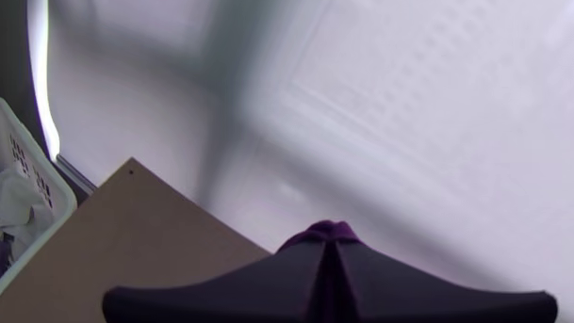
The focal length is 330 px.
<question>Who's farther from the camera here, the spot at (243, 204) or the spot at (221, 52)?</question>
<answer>The spot at (243, 204)</answer>
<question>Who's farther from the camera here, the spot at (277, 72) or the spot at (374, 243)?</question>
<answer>The spot at (374, 243)</answer>
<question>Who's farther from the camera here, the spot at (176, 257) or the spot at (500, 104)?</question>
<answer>The spot at (176, 257)</answer>
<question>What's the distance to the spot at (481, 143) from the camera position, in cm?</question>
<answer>35.2 cm</answer>
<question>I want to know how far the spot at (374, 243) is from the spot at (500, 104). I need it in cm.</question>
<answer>32.5 cm</answer>
